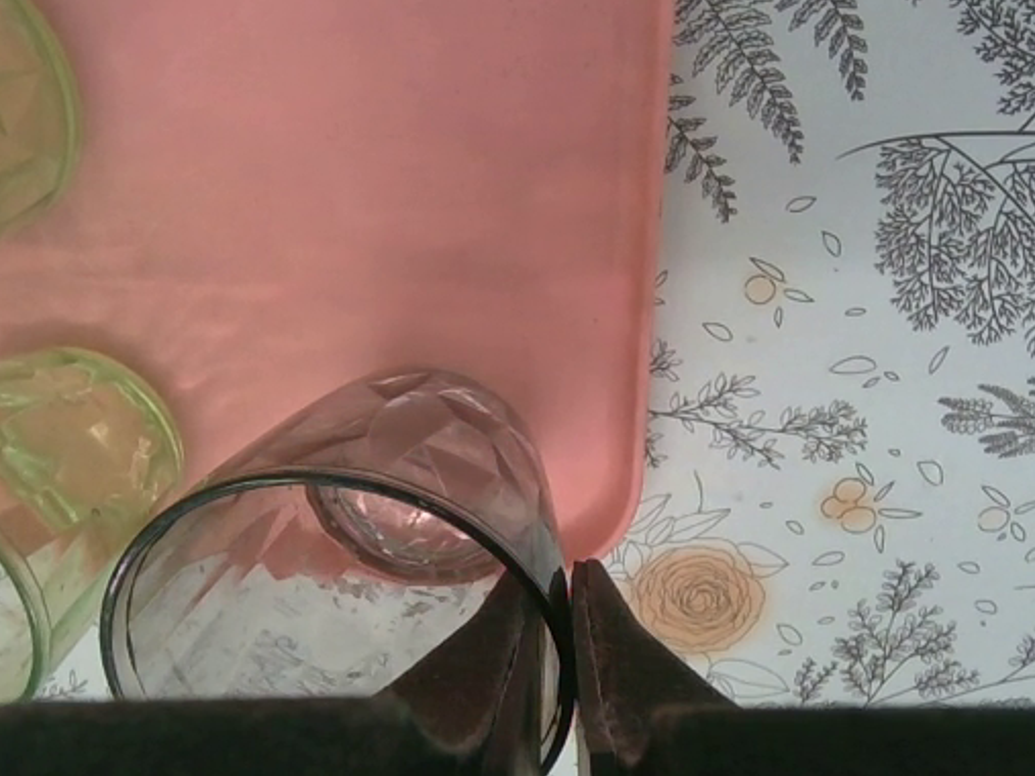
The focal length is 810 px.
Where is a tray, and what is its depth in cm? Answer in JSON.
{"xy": [423, 188], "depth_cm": 18.8}
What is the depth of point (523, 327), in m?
0.20
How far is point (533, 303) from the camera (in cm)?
19.8
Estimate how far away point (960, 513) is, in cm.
22.1
